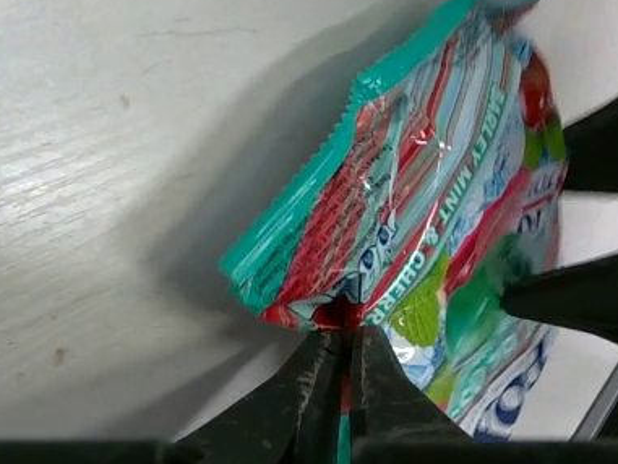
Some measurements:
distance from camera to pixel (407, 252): 15 cm
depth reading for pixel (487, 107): 16 cm
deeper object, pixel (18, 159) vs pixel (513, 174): Pixel (513, 174)
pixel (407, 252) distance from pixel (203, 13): 7 cm
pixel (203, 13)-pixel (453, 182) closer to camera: Pixel (203, 13)
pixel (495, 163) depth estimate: 17 cm
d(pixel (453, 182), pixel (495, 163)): 2 cm
